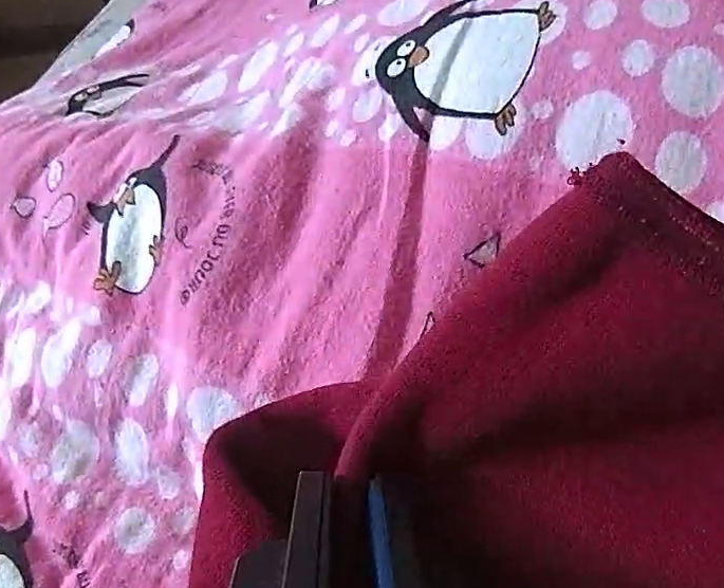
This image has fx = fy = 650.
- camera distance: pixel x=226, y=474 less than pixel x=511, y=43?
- Yep
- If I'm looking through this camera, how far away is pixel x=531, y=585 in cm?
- 11.1 centimeters
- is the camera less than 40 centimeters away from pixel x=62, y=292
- Yep
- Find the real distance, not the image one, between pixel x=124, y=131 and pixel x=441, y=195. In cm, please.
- 14.0 centimeters
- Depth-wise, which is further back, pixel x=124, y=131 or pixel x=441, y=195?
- Pixel x=124, y=131
